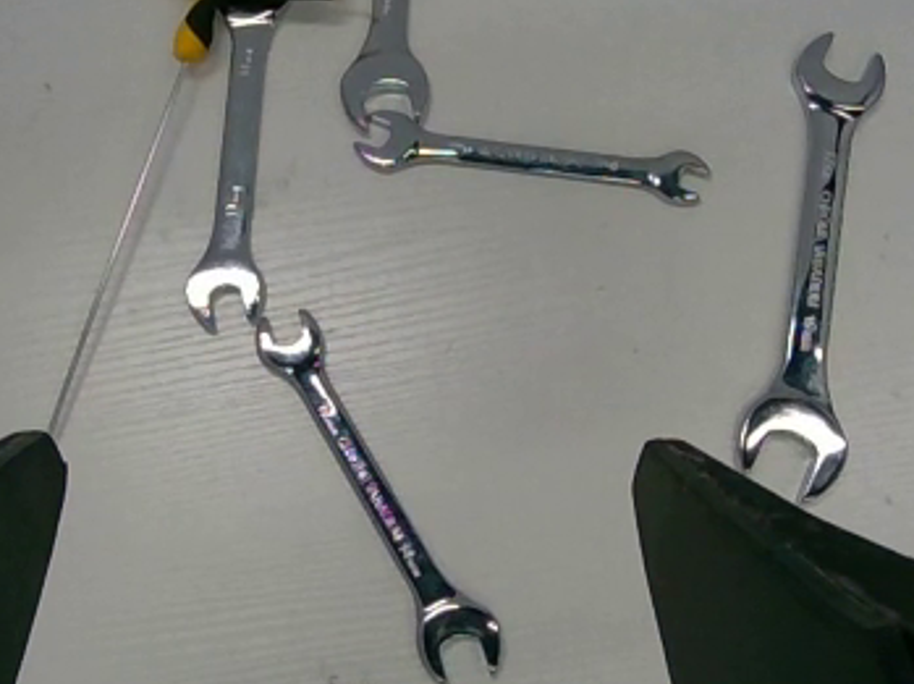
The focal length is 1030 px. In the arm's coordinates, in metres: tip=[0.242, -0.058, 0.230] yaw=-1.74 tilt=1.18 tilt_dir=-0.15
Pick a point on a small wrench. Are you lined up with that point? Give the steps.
Small wrench: at (449, 614)
Where the gripper would land if lowered vertically: (390, 571)
Offset right in the picture ~ 0.020 m
Offset up in the picture ~ -0.015 m
Picture right, in the arm's axes = (cos(yaw), sin(yaw)) = (cos(-1.74), sin(-1.74)) = (-0.168, -0.986)
Picture up, in the arm's axes = (-sin(yaw), cos(yaw)) = (0.986, -0.168)
Move = offset right * picture right + offset up * picture up = 0.020 * (-0.168, -0.986) + (-0.015) * (0.986, -0.168) = (-0.018, -0.017) m
Goal = tip + move = (0.242, -0.058) + (-0.018, -0.017) = (0.224, -0.075) m
Length of the move = sqrt((-0.018)**2 + (-0.017)**2) = 0.025 m
Lined up (within 0.02 m)? 0.025 >= 0.02, so no
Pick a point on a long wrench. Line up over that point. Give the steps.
Long wrench: at (383, 69)
Where the gripper would land if lowered vertically: (390, 571)
Offset right in the picture ~ -0.003 m
Offset up in the picture ~ 0.194 m
Picture right, in the arm's axes = (cos(yaw), sin(yaw)) = (cos(-1.74), sin(-1.74)) = (-0.168, -0.986)
Picture up, in the arm's axes = (-sin(yaw), cos(yaw)) = (0.986, -0.168)
Move = offset right * picture right + offset up * picture up = -0.003 * (-0.168, -0.986) + 0.194 * (0.986, -0.168) = (0.192, -0.030) m
Goal = tip + move = (0.242, -0.058) + (0.192, -0.030) = (0.434, -0.088) m
Length of the move = sqrt(0.192**2 + (-0.030)**2) = 0.194 m
Already lined up (within 0.02 m)? 0.194 >= 0.02, so no
